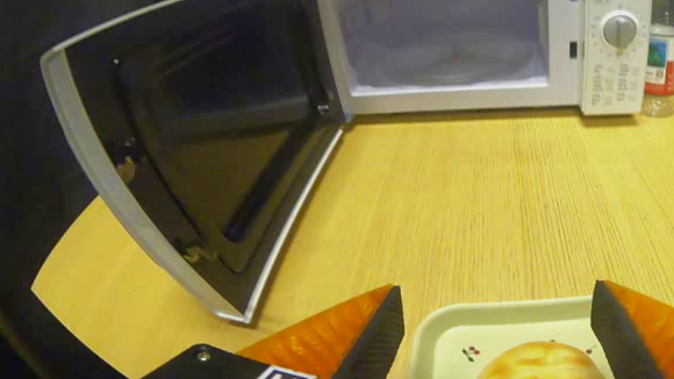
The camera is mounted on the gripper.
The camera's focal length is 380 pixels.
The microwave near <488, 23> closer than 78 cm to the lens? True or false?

True.

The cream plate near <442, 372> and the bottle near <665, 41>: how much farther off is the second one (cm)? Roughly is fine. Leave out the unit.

6

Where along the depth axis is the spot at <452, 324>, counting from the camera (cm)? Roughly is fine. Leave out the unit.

23

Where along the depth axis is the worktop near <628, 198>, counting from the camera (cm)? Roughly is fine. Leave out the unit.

26

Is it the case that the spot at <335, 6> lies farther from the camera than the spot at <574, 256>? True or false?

True.

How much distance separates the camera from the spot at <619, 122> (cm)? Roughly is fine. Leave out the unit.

34

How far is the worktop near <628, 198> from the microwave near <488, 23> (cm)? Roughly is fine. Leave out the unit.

27

